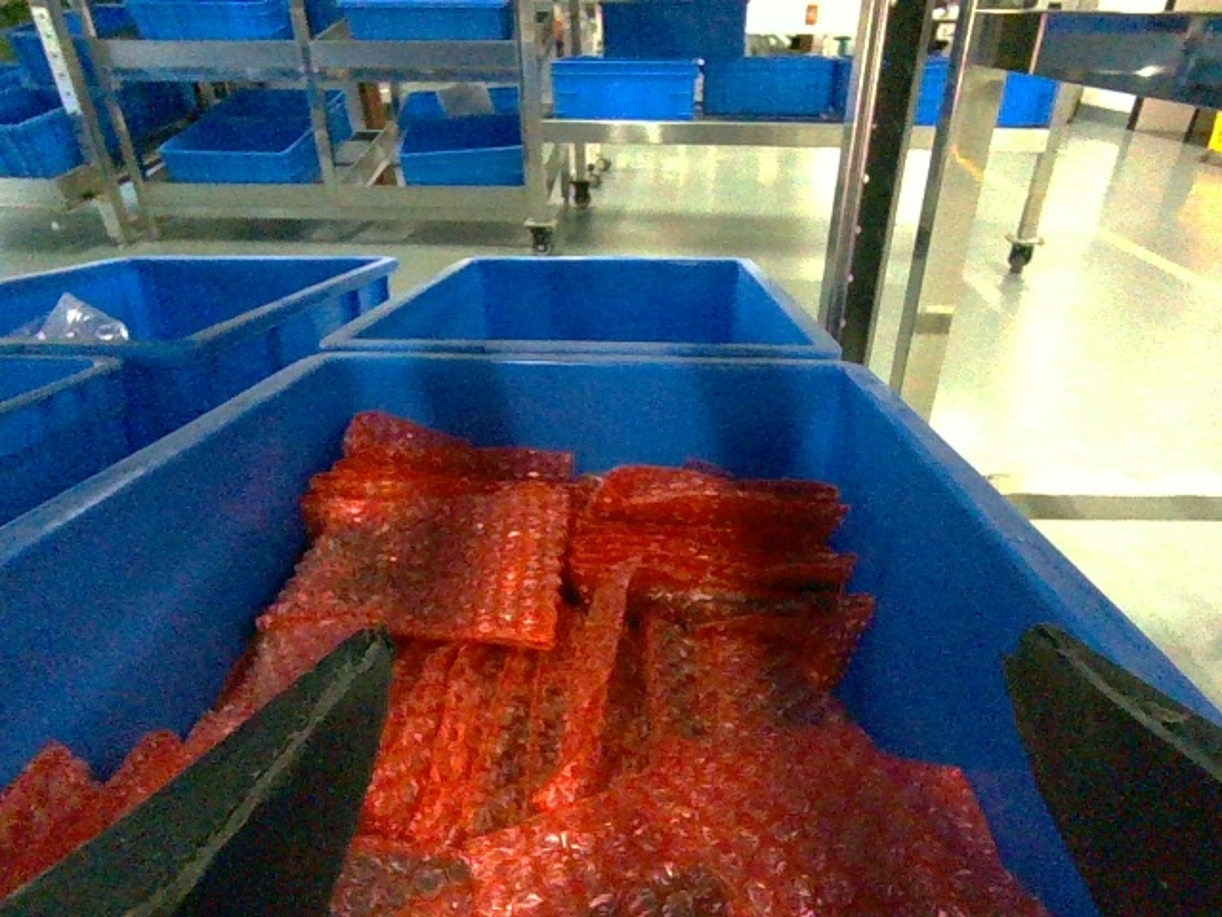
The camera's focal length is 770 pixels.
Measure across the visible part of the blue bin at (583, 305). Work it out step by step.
Physical size ≈ 34.5 cm
Edge pixels: (391, 302), (803, 309)
Size in the image = sqrt((803 - 391)^2 + (309 - 302)^2) = 412 px
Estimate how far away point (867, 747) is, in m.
0.25
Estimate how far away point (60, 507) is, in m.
0.27
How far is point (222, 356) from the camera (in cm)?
55.4
